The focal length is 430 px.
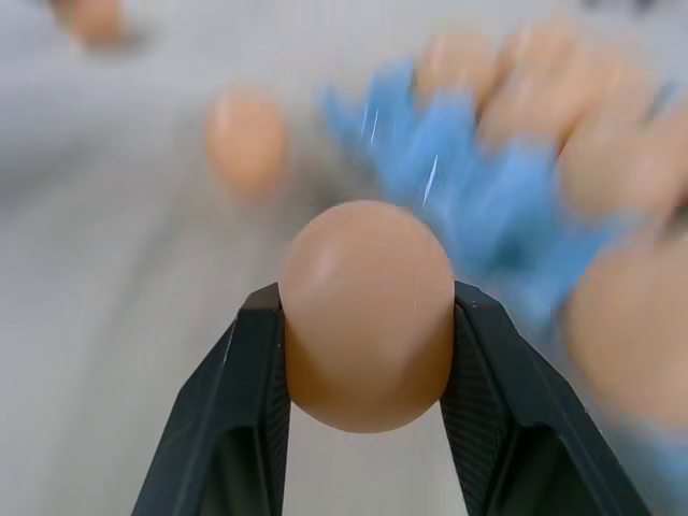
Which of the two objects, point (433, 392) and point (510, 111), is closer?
point (433, 392)

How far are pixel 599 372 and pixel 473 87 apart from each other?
0.483 ft

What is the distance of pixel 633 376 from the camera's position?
0.339 ft

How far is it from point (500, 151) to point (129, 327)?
162 mm

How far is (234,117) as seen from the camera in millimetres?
191

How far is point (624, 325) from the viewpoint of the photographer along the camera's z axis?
105 mm

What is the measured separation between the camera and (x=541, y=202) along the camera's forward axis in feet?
0.518

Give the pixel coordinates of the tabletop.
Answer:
(98, 323)

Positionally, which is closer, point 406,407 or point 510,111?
point 406,407

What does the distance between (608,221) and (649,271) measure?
4.3 cm

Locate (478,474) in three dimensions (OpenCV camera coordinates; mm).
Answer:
(22, 34, 66)

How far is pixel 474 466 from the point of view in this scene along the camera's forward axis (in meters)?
0.068

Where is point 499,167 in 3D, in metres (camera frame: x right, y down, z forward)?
(0.064, -0.035, 0.169)

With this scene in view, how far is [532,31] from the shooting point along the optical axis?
0.712 feet

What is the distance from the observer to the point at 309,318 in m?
0.074

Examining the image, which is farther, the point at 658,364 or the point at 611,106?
the point at 611,106

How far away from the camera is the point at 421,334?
0.074 m

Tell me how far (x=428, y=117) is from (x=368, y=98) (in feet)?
0.110
